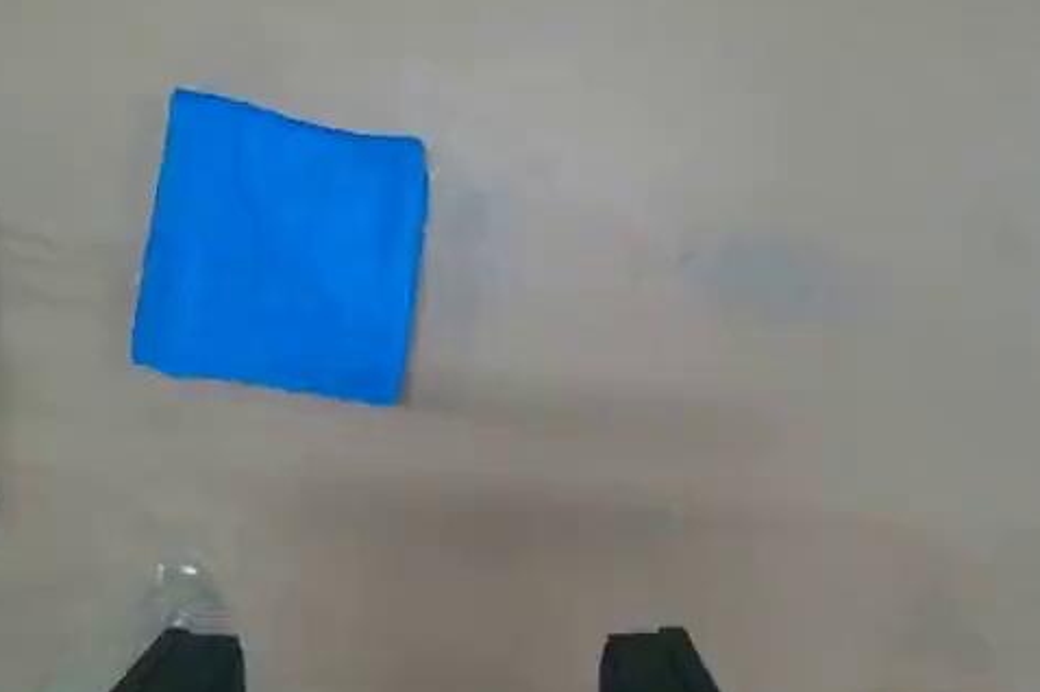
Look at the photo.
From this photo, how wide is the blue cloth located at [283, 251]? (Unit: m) about 0.181 m
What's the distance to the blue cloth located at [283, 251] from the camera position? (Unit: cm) about 56.6 cm
